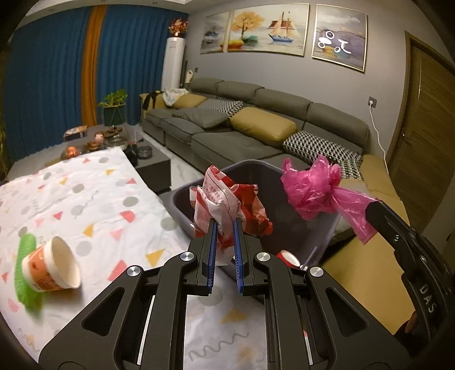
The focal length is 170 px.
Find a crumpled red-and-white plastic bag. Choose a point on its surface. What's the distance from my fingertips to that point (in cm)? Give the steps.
Where the fingertips would meet: at (225, 226), depth ~ 13.1 cm
Crumpled red-and-white plastic bag: at (227, 199), depth ~ 11.6 cm
Forward = object depth - fingertip depth = 11.6 - 13.1 = -1.5 cm
Right of the fingertips ~ 0.2 cm
Down from the fingertips ~ -2.3 cm
Distance = sqrt(forward**2 + right**2 + down**2) = sqrt((-1.5)**2 + 0.2**2 + (-2.3)**2) = 2.8 cm
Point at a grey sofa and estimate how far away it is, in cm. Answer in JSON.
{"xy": [240, 136], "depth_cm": 158.9}
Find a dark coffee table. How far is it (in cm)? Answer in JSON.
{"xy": [148, 162], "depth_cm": 90.9}
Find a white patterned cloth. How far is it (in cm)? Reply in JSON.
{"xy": [85, 193], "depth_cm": 28.0}
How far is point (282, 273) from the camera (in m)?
0.06
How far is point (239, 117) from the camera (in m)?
1.66
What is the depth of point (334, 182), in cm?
13.7
